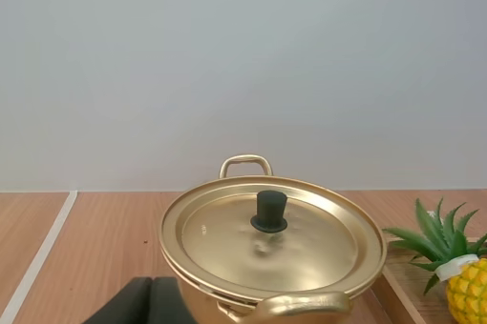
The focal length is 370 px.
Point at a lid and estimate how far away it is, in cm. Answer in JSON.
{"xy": [253, 238], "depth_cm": 27.3}
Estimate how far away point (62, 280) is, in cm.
34.3
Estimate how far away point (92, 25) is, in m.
0.40
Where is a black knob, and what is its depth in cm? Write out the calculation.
Position in the image: (268, 219)
Opposite edges: (269, 191), (269, 232)
Span in pixels = 232 - 191 = 41 px
Physical span ≈ 3.2 cm
Depth = focal length × physical span / span in pixels = 370 × 3.2 / 41 = 28.9 cm
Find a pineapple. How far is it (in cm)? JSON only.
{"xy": [442, 242], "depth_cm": 30.5}
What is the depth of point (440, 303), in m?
0.31
